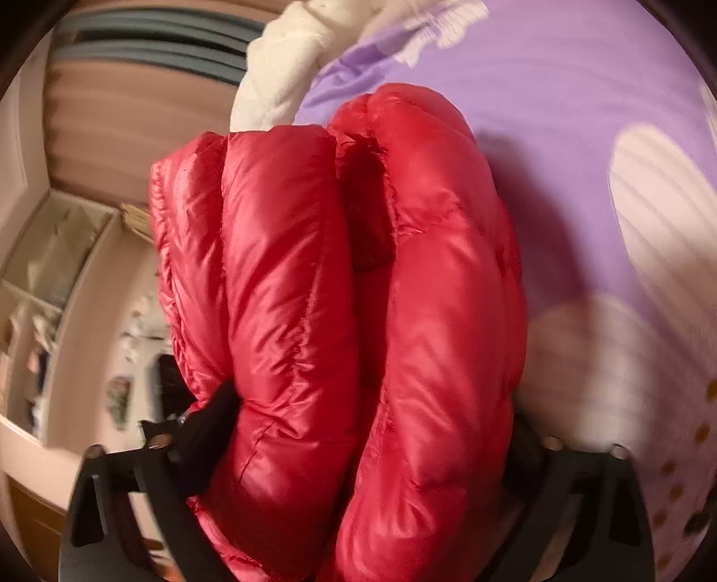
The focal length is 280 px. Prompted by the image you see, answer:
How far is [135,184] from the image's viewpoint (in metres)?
1.219

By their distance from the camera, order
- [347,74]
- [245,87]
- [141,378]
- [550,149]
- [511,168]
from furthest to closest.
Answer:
[141,378], [245,87], [347,74], [511,168], [550,149]

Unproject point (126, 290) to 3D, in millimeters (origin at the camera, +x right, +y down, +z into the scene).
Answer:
(-1527, -113, 1358)

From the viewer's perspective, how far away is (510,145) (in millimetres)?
121

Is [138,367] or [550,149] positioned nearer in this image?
[550,149]

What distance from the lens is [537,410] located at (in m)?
0.087

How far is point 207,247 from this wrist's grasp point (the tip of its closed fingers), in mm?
90

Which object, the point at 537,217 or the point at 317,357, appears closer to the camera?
the point at 317,357

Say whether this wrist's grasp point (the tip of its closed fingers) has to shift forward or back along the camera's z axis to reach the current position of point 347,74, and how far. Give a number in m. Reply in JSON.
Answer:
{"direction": "forward", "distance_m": 0.201}

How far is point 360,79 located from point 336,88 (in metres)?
0.046

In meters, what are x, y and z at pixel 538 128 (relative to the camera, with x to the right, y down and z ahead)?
(0.099, -0.098, 0.103)

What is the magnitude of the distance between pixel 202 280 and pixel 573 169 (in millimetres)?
163

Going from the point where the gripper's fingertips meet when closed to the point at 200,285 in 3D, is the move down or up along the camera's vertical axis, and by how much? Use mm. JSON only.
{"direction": "up", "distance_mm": 44}

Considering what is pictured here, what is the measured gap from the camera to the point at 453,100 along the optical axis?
0.171 m

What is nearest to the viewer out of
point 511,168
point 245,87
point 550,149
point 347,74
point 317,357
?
point 317,357

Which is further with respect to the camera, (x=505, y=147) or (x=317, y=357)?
(x=505, y=147)

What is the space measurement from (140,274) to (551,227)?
2055mm

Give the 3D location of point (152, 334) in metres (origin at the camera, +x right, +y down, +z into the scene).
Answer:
(-1.184, 0.153, 1.281)

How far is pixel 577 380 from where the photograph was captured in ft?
0.252

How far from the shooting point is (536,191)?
0.105 meters

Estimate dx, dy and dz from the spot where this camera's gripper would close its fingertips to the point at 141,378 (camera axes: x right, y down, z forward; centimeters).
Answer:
(-116.9, 34.7, 99.9)

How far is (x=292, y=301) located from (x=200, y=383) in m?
0.058

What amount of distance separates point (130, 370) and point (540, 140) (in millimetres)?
1882

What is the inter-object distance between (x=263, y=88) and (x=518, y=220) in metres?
0.578

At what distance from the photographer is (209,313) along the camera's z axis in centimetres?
8.8

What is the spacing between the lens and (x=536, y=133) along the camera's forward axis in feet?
0.344

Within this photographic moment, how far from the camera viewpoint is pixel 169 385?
0.653 feet
